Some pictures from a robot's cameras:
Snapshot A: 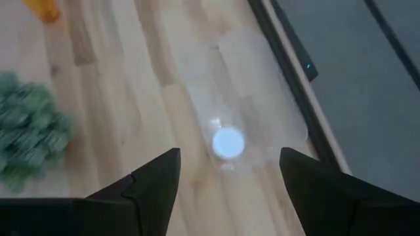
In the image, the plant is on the left.
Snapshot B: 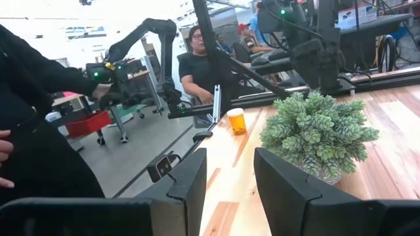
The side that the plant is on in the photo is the right.
